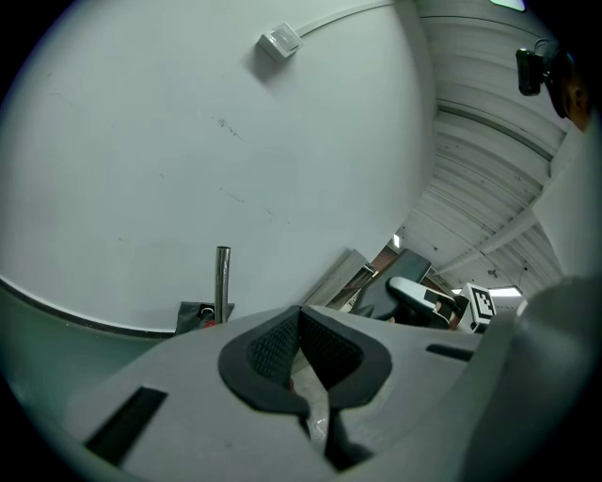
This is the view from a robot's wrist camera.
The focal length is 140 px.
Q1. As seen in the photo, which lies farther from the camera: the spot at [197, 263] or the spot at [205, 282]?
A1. The spot at [205, 282]

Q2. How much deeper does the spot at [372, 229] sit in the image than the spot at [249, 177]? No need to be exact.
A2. 73 centimetres

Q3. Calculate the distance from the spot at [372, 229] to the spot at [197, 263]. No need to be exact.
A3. 121 centimetres

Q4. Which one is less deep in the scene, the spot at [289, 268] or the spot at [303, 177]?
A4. The spot at [303, 177]

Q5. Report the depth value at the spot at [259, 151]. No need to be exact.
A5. 36 centimetres

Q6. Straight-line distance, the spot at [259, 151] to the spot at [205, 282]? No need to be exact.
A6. 53 centimetres

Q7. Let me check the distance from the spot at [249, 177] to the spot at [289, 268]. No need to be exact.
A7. 52 centimetres

